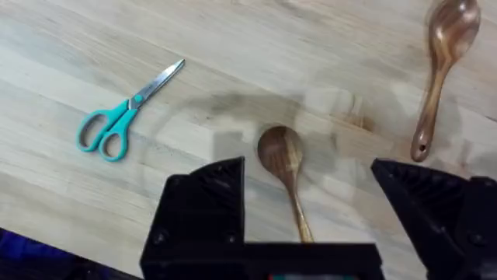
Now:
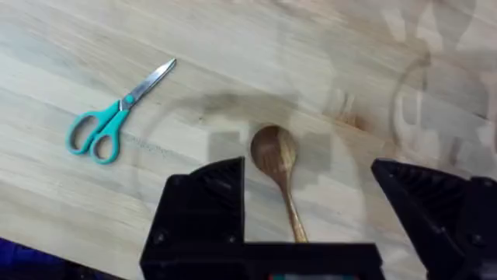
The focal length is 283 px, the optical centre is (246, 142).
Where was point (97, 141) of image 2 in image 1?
[106, 139]
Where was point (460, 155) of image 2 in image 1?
[470, 157]
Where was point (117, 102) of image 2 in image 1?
[126, 101]
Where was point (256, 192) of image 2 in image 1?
[262, 192]
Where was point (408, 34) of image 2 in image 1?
[418, 36]
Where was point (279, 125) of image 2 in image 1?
[285, 126]
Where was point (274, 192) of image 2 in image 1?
[280, 192]
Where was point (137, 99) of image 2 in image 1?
[145, 99]
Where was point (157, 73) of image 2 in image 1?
[165, 73]
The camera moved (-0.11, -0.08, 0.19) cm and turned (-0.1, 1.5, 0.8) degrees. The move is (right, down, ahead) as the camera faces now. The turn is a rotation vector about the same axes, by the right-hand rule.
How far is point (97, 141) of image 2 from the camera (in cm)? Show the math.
Match in image 1: (106, 139)
Lens distortion: small
Without the rotation = (106, 139) rotated by (0.1, -1.5, -0.8) degrees = (97, 140)
Parallax in y = 140 − 141 = -1 px, too small to triangulate
Depth by eye ≈ 42.9 cm
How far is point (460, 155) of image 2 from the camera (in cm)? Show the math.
Match in image 1: (470, 157)
Lens distortion: small
Without the rotation = (470, 157) rotated by (0.1, -1.5, -0.8) degrees = (458, 153)
Parallax in x = 458 − 460 = -2 px, too small to triangulate
Depth by eye ≈ 46.2 cm
